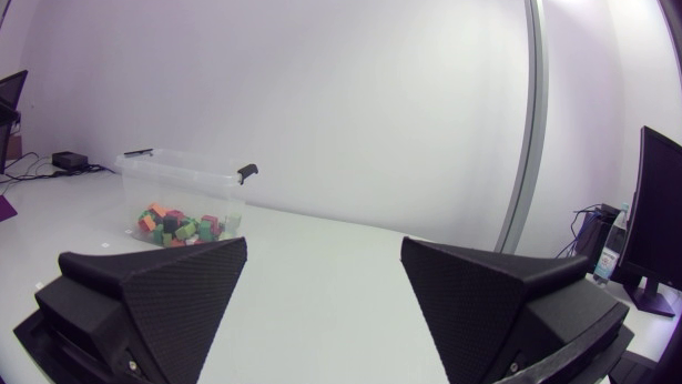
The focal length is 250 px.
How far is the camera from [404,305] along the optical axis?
1.376 feet

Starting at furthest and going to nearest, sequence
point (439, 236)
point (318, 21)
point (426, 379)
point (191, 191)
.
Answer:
point (439, 236), point (318, 21), point (191, 191), point (426, 379)

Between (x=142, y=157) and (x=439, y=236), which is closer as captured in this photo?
(x=142, y=157)

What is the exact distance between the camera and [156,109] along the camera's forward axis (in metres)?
0.714

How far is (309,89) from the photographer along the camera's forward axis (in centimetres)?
73.2

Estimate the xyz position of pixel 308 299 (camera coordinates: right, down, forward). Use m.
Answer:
(-0.052, 0.182, 0.399)

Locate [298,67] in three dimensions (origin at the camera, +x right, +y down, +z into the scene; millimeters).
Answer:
(-129, -389, 713)

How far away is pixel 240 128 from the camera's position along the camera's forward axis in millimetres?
752

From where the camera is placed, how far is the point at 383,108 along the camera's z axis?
0.754 metres

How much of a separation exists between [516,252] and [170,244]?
3.941 ft

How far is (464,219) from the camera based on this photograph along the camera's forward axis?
853 mm

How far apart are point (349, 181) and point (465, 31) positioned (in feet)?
2.269

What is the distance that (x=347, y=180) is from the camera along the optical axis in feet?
2.647

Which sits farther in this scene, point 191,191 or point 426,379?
point 191,191

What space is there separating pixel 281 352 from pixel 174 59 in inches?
37.38

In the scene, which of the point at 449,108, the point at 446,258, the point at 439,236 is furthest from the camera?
the point at 439,236

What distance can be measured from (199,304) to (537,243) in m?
1.255

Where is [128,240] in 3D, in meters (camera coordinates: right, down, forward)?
(-0.452, 0.112, 0.391)

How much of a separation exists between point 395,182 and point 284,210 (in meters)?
0.377

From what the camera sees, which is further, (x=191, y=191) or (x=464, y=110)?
(x=464, y=110)

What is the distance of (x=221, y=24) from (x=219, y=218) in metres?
0.695

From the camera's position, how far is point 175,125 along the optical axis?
2.415 ft

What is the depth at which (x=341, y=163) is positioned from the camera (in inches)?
31.20
